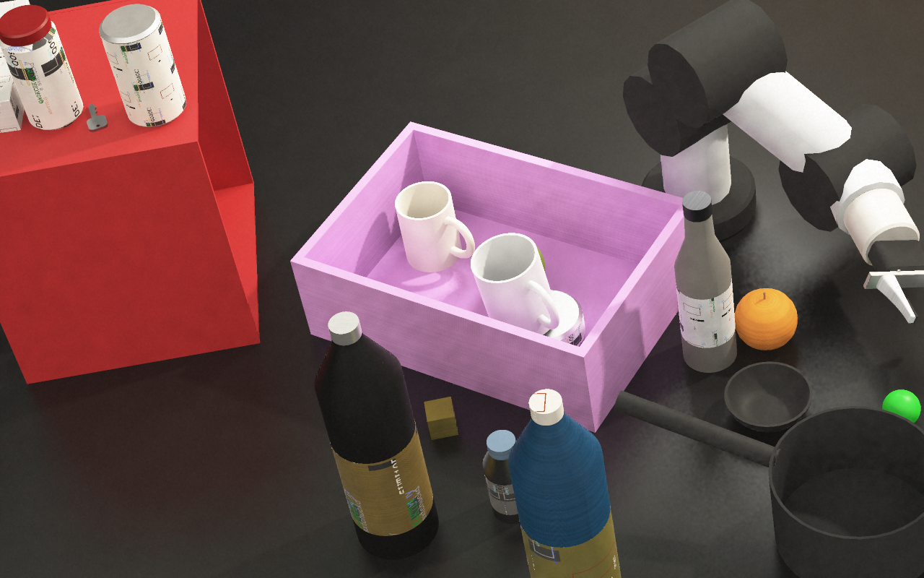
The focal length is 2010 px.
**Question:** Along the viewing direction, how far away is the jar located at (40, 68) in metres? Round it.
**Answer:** around 2.1 metres

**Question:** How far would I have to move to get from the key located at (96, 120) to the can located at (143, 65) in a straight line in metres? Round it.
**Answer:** around 0.1 metres

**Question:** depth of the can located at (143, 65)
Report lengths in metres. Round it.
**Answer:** around 2.1 metres

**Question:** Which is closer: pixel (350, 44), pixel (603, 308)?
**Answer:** pixel (603, 308)

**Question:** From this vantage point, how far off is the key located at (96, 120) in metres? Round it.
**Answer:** around 2.2 metres

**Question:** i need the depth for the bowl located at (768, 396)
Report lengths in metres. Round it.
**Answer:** around 2.2 metres

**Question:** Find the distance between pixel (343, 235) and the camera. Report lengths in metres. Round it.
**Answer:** around 2.3 metres

